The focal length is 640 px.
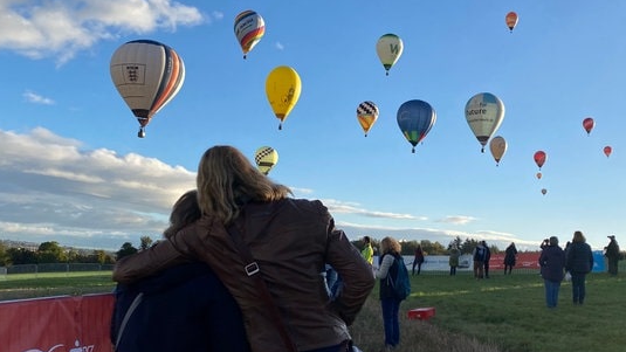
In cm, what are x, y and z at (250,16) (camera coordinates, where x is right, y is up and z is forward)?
(-245, 631, 2518)

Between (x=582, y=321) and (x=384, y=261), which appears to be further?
(x=582, y=321)

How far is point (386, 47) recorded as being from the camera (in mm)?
29895

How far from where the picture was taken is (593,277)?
24236 millimetres

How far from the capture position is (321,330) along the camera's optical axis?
283 centimetres

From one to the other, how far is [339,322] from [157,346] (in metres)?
0.87

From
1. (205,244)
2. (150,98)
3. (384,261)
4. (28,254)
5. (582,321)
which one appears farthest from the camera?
(28,254)

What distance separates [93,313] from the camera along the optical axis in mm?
6561

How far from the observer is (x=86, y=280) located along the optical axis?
37188mm

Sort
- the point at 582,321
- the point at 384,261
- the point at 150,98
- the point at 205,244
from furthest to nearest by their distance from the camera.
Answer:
the point at 150,98 → the point at 582,321 → the point at 384,261 → the point at 205,244

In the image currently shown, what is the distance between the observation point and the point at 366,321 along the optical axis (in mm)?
11734

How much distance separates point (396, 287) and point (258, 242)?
6591 millimetres

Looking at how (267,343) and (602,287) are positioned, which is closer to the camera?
(267,343)

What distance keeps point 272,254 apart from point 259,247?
6 cm

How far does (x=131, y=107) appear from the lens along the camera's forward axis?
737 inches

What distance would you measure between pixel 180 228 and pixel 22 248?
282ft

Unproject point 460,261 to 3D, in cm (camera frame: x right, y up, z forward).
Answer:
(838, -485, 3590)

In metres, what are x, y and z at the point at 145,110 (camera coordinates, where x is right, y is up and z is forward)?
(-4.91, 1.93, 18.83)

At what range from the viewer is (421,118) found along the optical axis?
2700cm

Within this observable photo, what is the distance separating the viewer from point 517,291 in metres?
18.4

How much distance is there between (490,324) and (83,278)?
1296 inches

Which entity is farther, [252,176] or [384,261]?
[384,261]

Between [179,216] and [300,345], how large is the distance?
2.55 ft
